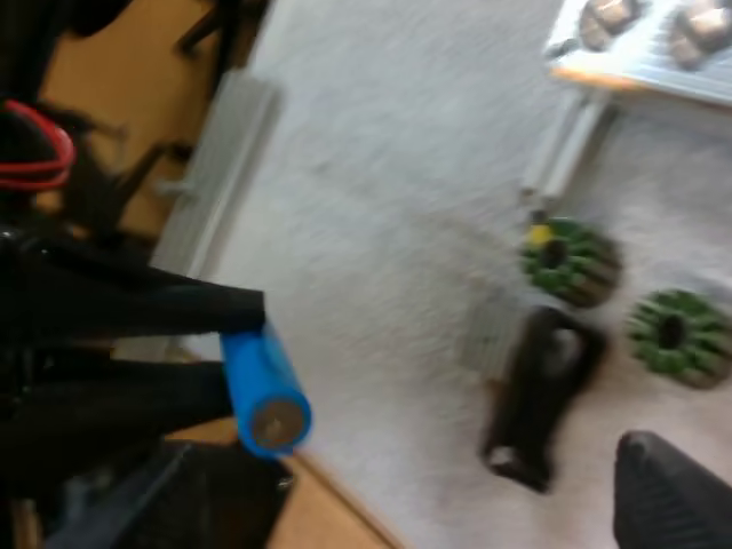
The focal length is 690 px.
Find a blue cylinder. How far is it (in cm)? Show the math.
Pixel: (272, 412)
Opposite edges: (231, 399), (299, 384)
Span in the image = √((299 − 231)² + (399 − 384)²) = 70 px
Actual span ≈ 1.8 cm
Depth = focal length × actual span / span in the image = 690 × 1.8 / 70 = 17.7 cm
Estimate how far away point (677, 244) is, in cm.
34.9
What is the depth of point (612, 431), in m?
0.349
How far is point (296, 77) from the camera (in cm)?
60.3
